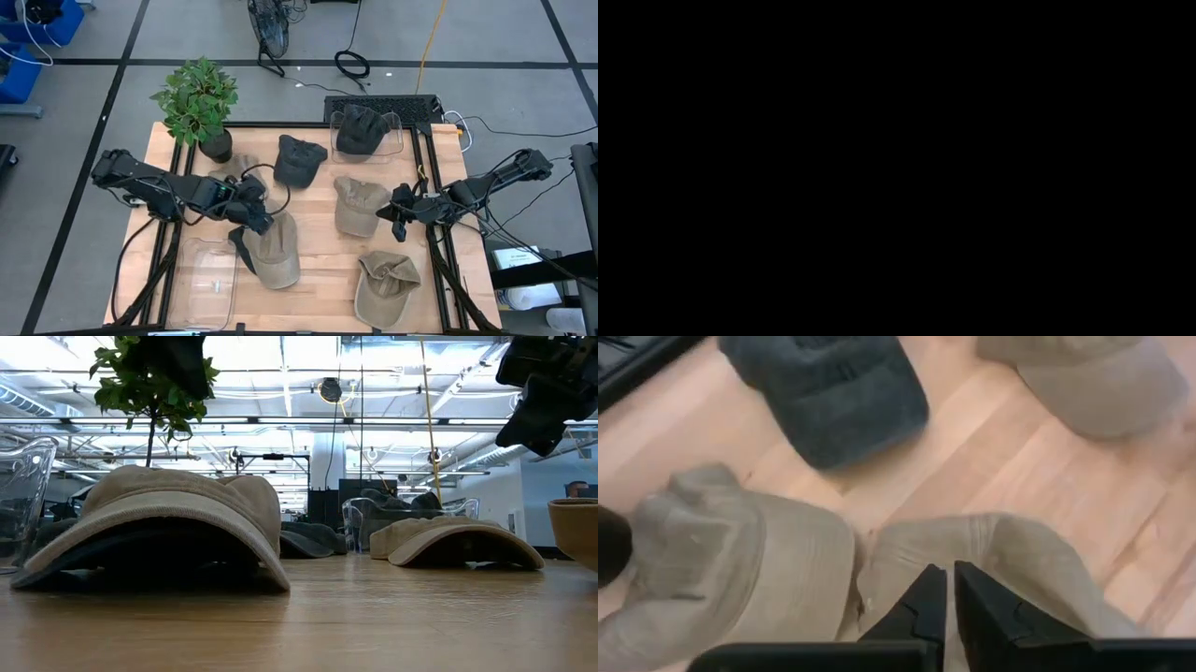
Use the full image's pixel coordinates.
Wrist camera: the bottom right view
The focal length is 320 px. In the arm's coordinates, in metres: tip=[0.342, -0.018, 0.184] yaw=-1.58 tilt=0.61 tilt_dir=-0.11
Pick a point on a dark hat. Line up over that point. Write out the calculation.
Dark hat: pixel (826, 386)
Spot straight below the gripper: (914, 588)
Error right in the image ≈ -0.084 m
Error up in the image ≈ 0.184 m
Image right, in the arm's axes = (cos(yaw), sin(yaw)) = (cos(-1.58), sin(-1.58)) = (-0.009, -1.000)
Image up, in the arm's axes = (-sin(yaw), cos(yaw)) = (1.000, -0.009)
Move = error right · image right + error up · image up = -0.084 · (-0.009, -1.000) + 0.184 · (1.000, -0.009) = (0.185, 0.082) m
Goal = tip + move = (0.342, -0.018) + (0.185, 0.082) = (0.527, 0.064) m
Length of the move = √(0.185² + 0.082²) = 0.202 m
Lined up before moving (within 0.02 m)? 0.202 ≥ 0.02, so no
